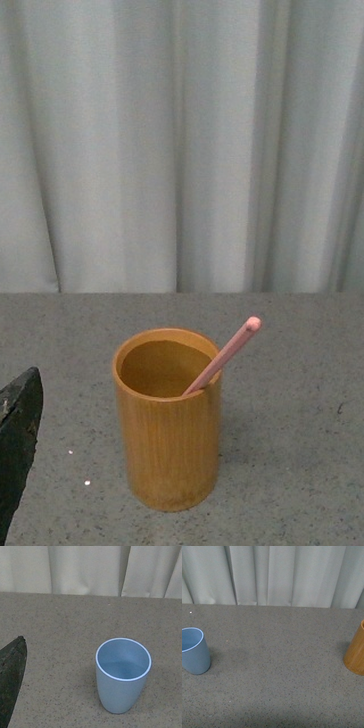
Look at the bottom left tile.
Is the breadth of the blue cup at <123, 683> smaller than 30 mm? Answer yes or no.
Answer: no
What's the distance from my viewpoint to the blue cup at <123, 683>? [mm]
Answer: 299 mm
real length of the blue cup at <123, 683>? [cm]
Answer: 11.7 cm
